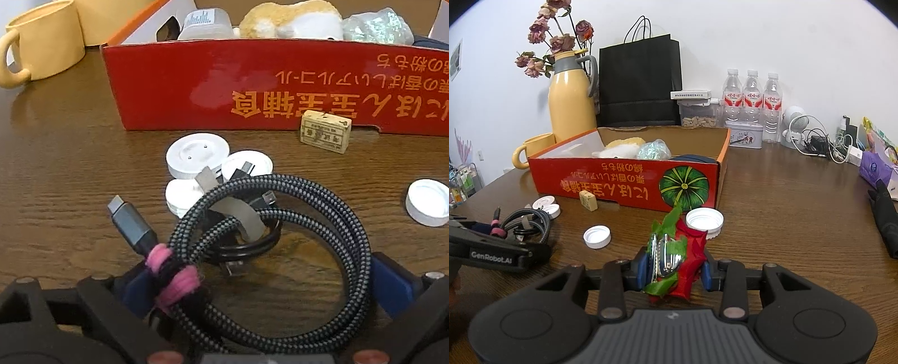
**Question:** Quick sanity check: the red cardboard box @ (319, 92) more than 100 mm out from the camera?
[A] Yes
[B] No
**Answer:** [A]

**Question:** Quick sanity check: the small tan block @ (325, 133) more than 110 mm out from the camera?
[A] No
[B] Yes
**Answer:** [B]

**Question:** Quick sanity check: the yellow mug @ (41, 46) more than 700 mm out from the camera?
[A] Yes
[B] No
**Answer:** [B]

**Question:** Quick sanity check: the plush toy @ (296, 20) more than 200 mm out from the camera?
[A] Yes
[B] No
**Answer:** [A]

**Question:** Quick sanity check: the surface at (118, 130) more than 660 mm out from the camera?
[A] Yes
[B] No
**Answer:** [B]

